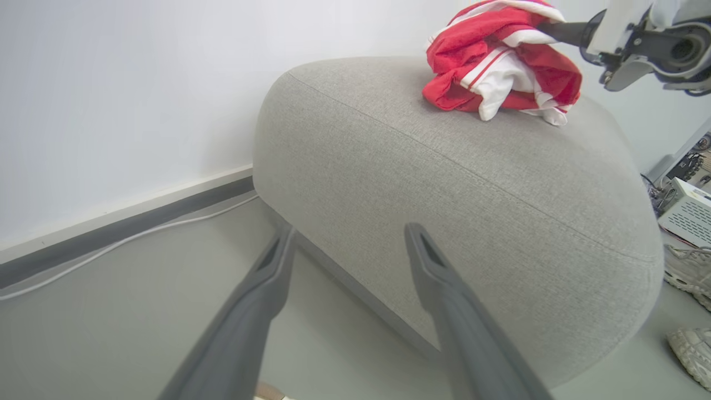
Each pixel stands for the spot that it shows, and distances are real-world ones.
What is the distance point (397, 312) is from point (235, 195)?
488 millimetres

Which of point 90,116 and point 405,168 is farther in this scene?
point 90,116

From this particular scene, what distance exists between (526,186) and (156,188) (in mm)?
605

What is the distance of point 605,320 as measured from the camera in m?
0.237

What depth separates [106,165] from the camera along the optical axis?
418 mm

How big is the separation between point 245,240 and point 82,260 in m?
0.264

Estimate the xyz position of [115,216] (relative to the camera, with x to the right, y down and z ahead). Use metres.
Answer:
(-0.439, 0.010, 0.471)

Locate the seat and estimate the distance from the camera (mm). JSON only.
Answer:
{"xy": [444, 184], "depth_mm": 281}

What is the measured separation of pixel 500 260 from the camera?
0.261m

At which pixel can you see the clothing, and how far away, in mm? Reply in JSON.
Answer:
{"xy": [499, 61], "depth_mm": 308}

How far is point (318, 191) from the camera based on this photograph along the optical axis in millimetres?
376

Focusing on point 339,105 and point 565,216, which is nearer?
point 565,216

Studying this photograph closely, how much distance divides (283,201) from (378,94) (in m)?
0.219

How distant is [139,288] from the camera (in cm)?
42.3

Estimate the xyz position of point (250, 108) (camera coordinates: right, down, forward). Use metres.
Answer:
(-0.226, -0.217, 0.564)

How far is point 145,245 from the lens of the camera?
484 millimetres

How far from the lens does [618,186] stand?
280 mm

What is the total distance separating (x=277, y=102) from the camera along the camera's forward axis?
1.285 ft

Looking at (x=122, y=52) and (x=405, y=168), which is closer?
(x=405, y=168)
